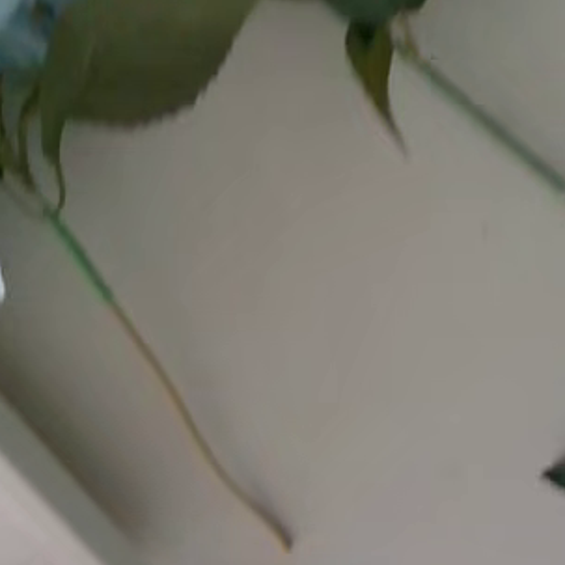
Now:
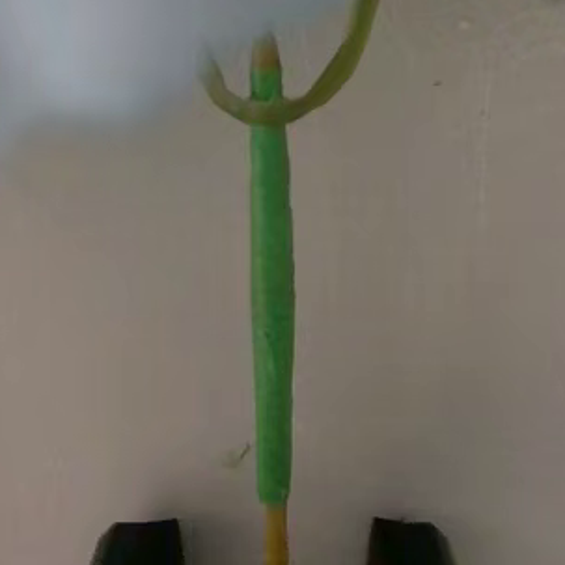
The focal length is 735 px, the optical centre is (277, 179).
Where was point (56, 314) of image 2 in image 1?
[35, 269]
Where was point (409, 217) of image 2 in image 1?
[128, 198]
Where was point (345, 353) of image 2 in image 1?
[128, 246]
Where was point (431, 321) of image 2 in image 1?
[149, 226]
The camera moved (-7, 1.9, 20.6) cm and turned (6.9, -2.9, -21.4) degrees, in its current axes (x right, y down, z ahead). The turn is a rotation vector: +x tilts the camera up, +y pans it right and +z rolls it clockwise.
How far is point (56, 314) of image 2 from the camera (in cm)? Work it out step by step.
In image 1: (35, 269)
Lens distortion: small
Without the rotation = (35, 269) rotated by (-6.9, 2.9, 21.4) degrees = (39, 268)
Shift in y = 268 − 314 = -46 px
Pixels from centre = 268 − 179 = 89 px
Depth = (focal length × move down − pixels from centre × move ahead) ÷ shift = (735 × 1.9 − 89 × 20.6) ÷ (-46) = (1396.5 − 1833.4) ÷ (-46) = -436.9 ÷ (-46) = 9.5 cm
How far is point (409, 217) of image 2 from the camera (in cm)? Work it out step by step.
In image 1: (128, 198)
Lens distortion: small
Without the rotation = (128, 198) rotated by (-6.9, 2.9, 21.4) degrees = (152, 236)
Shift in x = 152 − 409 = -257 px
Pixels from centre = 152 − 277 = -125 px
Depth = (focal length × move right − pixels from centre × move ahead) ÷ shift = (735 × (-7) − (-125) × 20.6) ÷ (-257) = (-5145 − (-2575)) ÷ (-257) = -2570 ÷ (-257) = 10.0 cm
